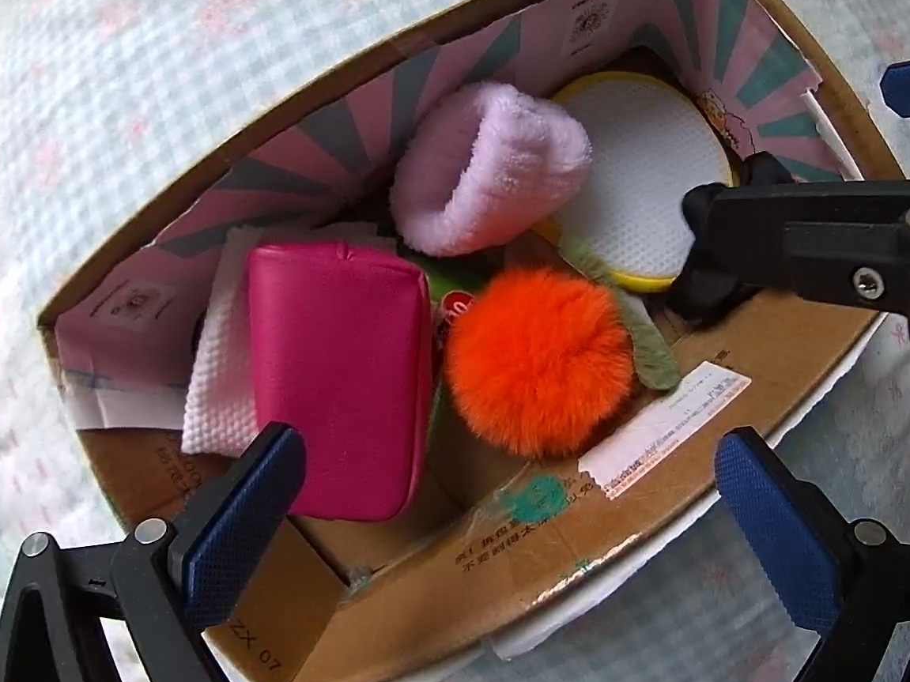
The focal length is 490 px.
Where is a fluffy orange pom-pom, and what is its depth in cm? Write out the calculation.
Position in the image: (541, 364)
Edges: (474, 431), (604, 288)
Size in the image = √((604 − 474)² + (431 − 288)²) = 193 px
Real size ≈ 7.2 cm
Distance = focal length × real size / size in the image = 490 × 7.2 / 193 = 18.3 cm
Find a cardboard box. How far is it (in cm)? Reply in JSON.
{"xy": [347, 607], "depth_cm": 17.4}
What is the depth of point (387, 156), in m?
0.19
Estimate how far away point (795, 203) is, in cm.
6.9
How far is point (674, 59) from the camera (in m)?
0.23
